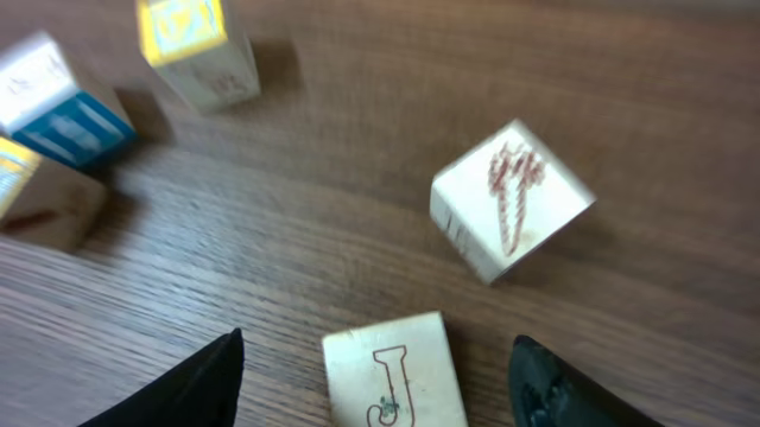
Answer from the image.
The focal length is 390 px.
<question>What move, in cm along the camera axes (x right, y down, z forward), would bring the gripper's fingertips exactly to the red drawing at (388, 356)?</question>
<answer>(0.3, -0.1, -0.4)</answer>
